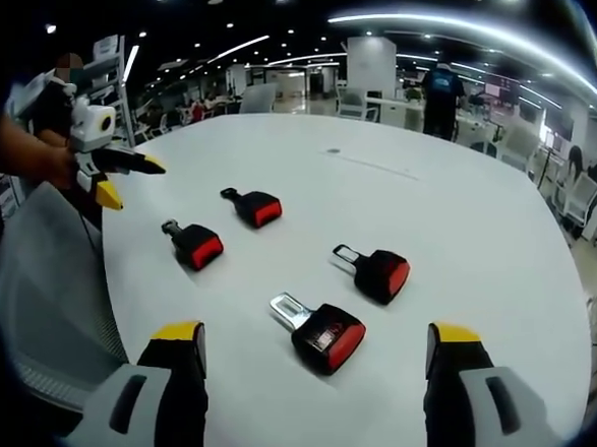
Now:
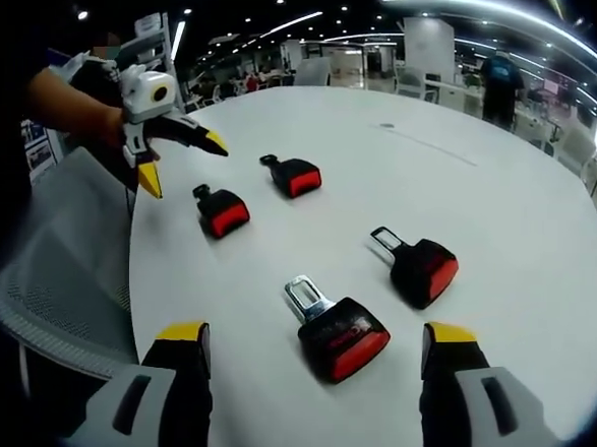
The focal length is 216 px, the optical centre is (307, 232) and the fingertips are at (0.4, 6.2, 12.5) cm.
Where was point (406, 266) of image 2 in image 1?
[366, 273]
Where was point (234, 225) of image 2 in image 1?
[211, 257]
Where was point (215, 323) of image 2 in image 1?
[209, 328]
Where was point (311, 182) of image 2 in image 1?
[273, 212]
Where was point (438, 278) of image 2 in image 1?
[395, 279]
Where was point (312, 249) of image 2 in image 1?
[285, 269]
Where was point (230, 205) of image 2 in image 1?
[205, 239]
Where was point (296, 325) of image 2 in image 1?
[285, 332]
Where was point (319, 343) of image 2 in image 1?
[310, 342]
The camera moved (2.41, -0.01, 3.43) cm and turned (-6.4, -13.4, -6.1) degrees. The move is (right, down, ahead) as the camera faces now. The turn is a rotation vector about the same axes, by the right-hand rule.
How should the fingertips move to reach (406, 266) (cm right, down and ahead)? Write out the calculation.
Match in image 1: (366, 273)
Lens distortion: too large to triangulate
Depth by eye ≈ 15.9 cm
Right of the camera ≈ 8.0 cm
Down from the camera ≈ 2.8 cm
Offset = (right, down, depth) - fingertips = (8.0, 2.8, 15.9) - (0.4, 6.2, 12.5) = (7.6, -3.4, 3.4) cm
Would closing now pinch that exact spot? no
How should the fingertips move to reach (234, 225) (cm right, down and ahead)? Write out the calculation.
Match in image 1: (211, 257)
Lens distortion: too large to triangulate
Depth by eye ≈ 24.5 cm
Right of the camera ≈ -8.6 cm
Down from the camera ≈ -0.9 cm
Offset = (right, down, depth) - fingertips = (-8.6, -0.9, 24.5) - (0.4, 6.2, 12.5) = (-9.0, -7.1, 12.0) cm
Would closing now pinch that exact spot? no
